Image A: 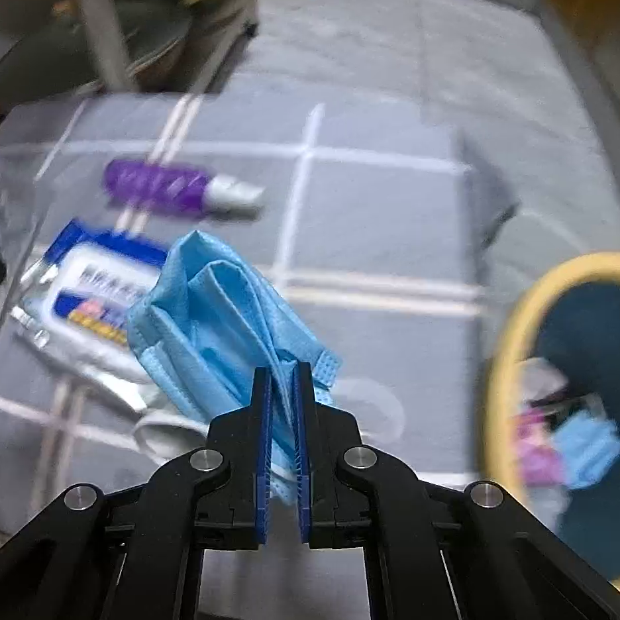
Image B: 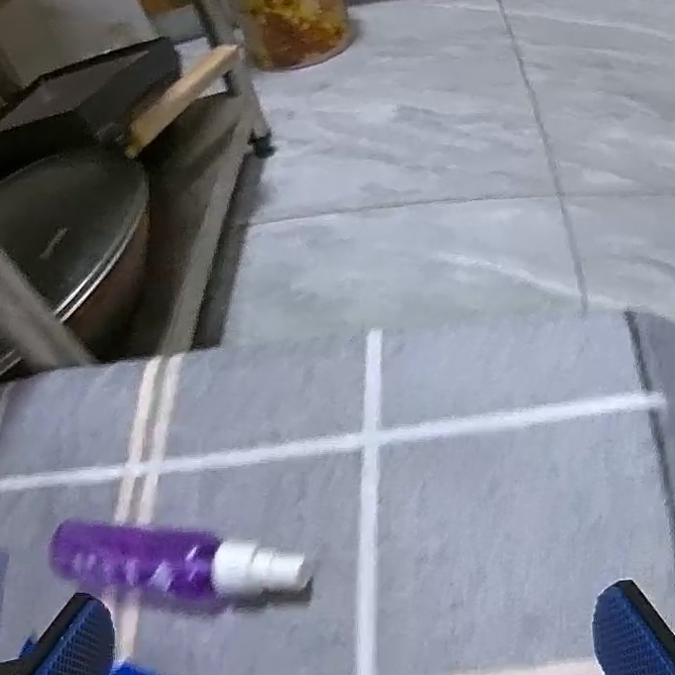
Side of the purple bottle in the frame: left.
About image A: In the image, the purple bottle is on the left.
